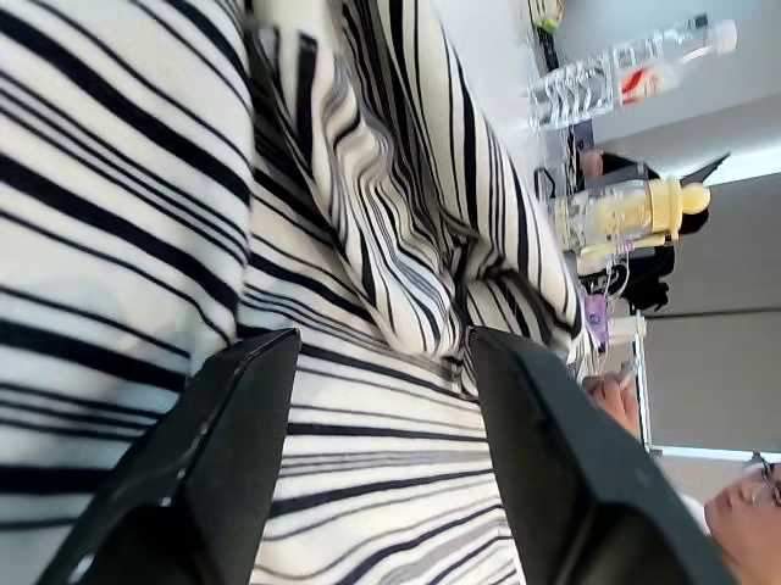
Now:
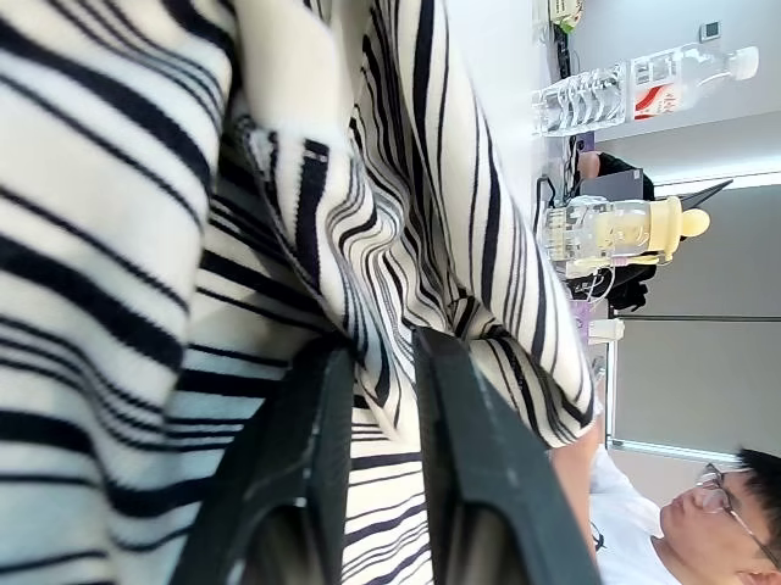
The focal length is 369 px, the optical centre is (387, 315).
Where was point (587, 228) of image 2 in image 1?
[590, 214]
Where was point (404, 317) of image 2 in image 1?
[398, 244]
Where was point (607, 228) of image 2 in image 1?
[609, 212]
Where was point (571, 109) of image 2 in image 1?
[560, 100]
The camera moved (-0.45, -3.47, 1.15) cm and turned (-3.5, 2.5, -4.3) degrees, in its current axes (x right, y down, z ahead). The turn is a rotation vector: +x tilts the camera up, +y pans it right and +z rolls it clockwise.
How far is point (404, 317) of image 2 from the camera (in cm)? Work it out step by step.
Match in image 1: (398, 244)
Lens distortion: small
Without the rotation = (398, 244) rotated by (3.5, -2.5, 4.3) degrees = (388, 221)
Shift in y = 221 − 317 = -96 px
Pixels from centre = 221 − 315 = -94 px
Depth = (focal length × move down − pixels from centre × move ahead) ÷ shift = (369 × (-3.47) − (-94) × 1.15) ÷ (-96) = (-1280.43 − (-108.1)) ÷ (-96) = -1172.33 ÷ (-96) = 12.2 cm
